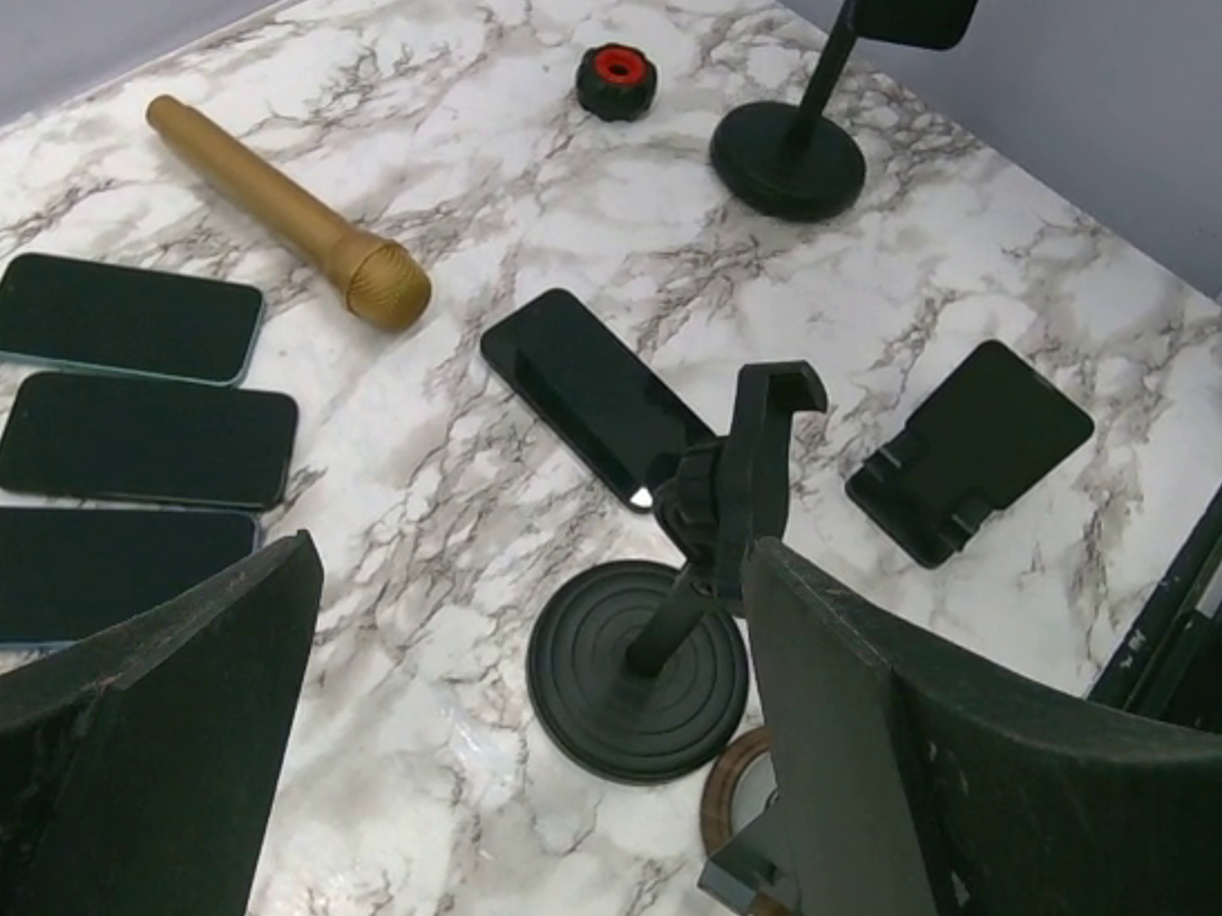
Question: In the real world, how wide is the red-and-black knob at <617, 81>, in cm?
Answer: 5.6 cm.

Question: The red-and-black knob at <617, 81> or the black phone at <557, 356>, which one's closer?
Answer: The black phone.

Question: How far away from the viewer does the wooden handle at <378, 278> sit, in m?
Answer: 0.490 m.

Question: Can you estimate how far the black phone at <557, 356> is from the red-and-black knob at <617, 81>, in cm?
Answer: 22.9 cm.

